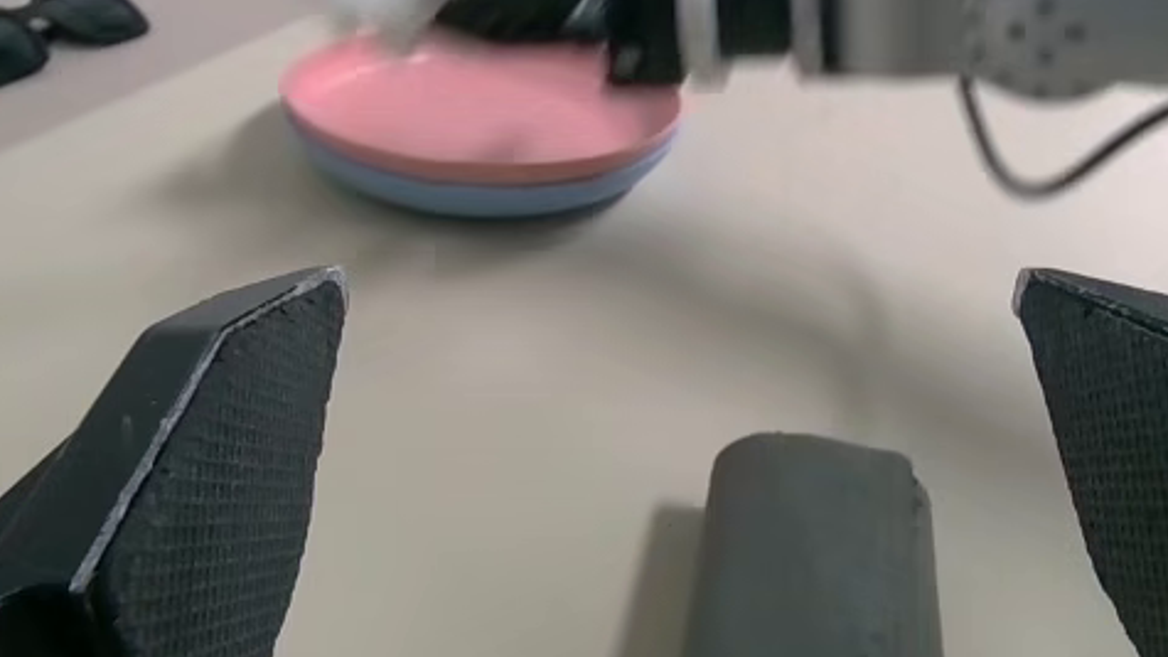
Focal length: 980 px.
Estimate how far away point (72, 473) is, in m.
0.062
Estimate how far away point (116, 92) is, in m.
0.514
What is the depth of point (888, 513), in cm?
25.0
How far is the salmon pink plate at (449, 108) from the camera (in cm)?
45.3
